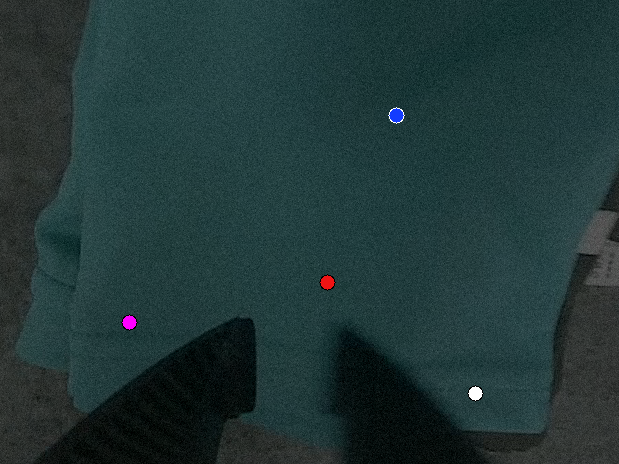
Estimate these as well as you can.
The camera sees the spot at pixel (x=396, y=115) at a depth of 16.6 cm.
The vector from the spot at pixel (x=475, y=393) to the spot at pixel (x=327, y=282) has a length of 5.9 cm.
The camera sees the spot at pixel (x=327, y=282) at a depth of 17.2 cm.
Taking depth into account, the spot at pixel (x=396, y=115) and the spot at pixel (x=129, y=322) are 9.6 cm apart.
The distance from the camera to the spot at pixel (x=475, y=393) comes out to 18.8 cm.
